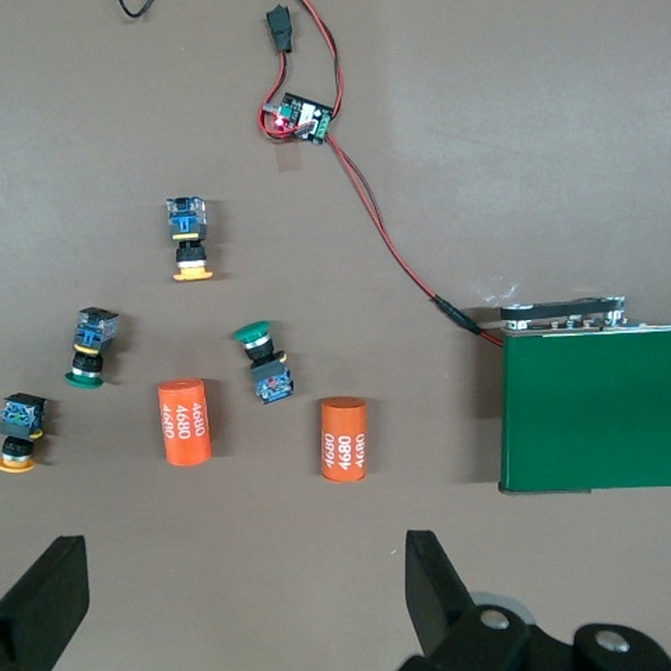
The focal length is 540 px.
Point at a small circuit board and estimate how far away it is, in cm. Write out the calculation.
Position in the image: (297, 111)
Opposite edges: (278, 109), (328, 127)
Size in pixels = √((328 − 278)² + (127 − 109)²) = 53 px
Real size ≈ 5.0 cm
Distance = focal length × real size ÷ size in pixels = 540 × 5.0 ÷ 53 = 50.9 cm
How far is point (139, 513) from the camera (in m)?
0.61
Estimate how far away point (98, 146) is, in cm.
53.3
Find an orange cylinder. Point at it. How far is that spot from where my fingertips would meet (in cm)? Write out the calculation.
Where the fingertips would meet: at (250, 546), depth ≈ 16.4 cm
Orange cylinder: at (182, 397), depth ≈ 53.5 cm
Ahead = object depth − fingertip depth = 53.5 − 16.4 = 37.1 cm
Right of the fingertips ≈ -9.0 cm
Down from the fingertips ≈ -0.7 cm
Straight-line distance = √(ahead² + right² + down²) = √(37.1² + (-9.0)² + (-0.7)²) = 38.2 cm
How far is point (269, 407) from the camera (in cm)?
57.8
